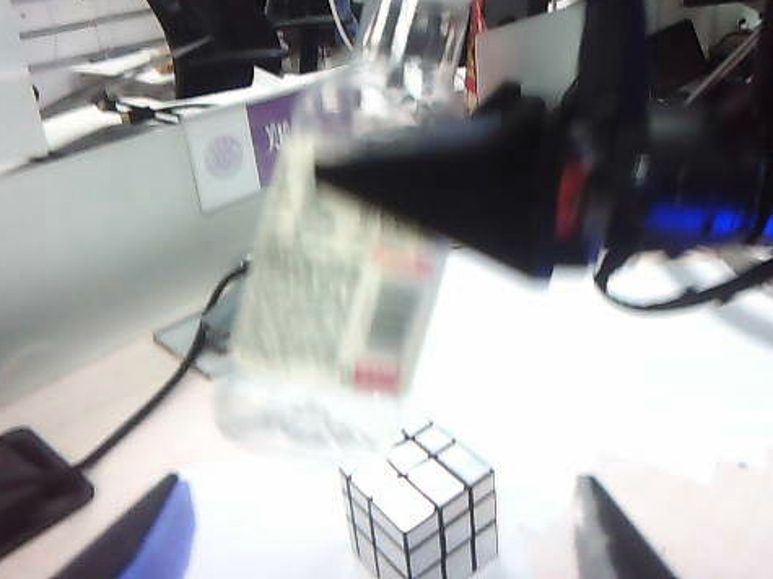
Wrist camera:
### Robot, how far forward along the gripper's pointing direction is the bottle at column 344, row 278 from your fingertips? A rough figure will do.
Roughly 14 centimetres.

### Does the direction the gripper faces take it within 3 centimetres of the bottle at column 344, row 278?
No

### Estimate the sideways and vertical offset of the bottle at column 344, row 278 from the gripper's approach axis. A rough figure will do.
3 centimetres left, then 7 centimetres down.

